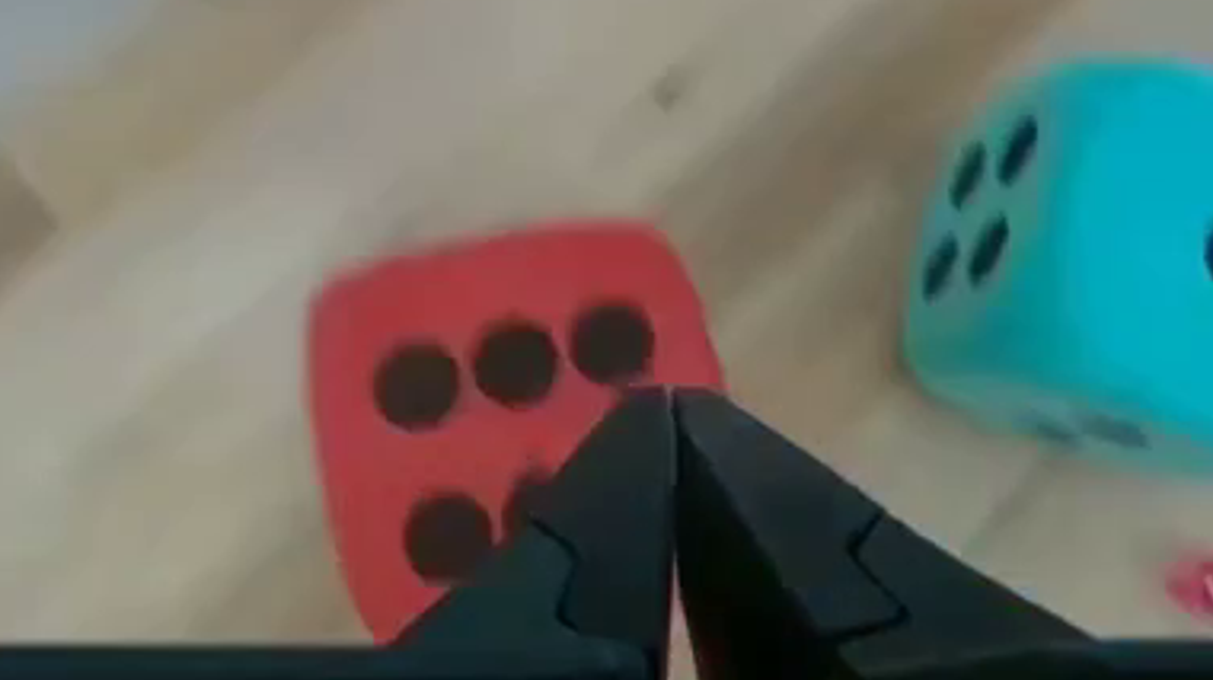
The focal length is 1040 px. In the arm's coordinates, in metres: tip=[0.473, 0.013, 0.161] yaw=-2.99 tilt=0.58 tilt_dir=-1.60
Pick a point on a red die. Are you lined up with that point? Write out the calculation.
Red die: pixel (483, 419)
Where the gripper would land: (553, 463)
Gap right in the picture ≈ -0.019 m
Gap up in the picture ≈ 0.006 m
Picture right, in the arm's axes = (cos(yaw), sin(yaw)) = (cos(-2.99), sin(-2.99)) = (-0.989, -0.151)
Picture up, in the arm's axes = (-sin(yaw), cos(yaw)) = (0.151, -0.989)
Move = gap right × picture right + gap up × picture up = -0.019 × (-0.989, -0.151) + 0.006 × (0.151, -0.989) = (0.020, -0.003) m
New position = tip + move = (0.473, 0.013) + (0.020, -0.003) = (0.493, 0.010) m
Distance to move = √(0.020² + (-0.003)²) = 0.02022 m
Lined up (within 0.02 m)? 0.02022 ≥ 0.02, so no
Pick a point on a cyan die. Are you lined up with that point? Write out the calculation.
Cyan die: pixel (1153, 260)
Where the gripper would land: (553, 463)
Gap right in the picture ≈ 0.118 m
Gap up in the picture ≈ 0.039 m
Picture right, in the arm's axes = (cos(yaw), sin(yaw)) = (cos(-2.99), sin(-2.99)) = (-0.989, -0.151)
Picture up, in the arm's axes = (-sin(yaw), cos(yaw)) = (0.151, -0.989)
Move = gap right × picture right + gap up × picture up = 0.118 × (-0.989, -0.151) + 0.039 × (0.151, -0.989) = (-0.111, -0.056) m
New position = tip + move = (0.473, 0.013) + (-0.111, -0.056) = (0.362, -0.043) m
Distance to move = √((-0.111)² + (-0.056)²) = 0.124 m
Lined up (within 0.02 m)? 0.124 ≥ 0.02, so no
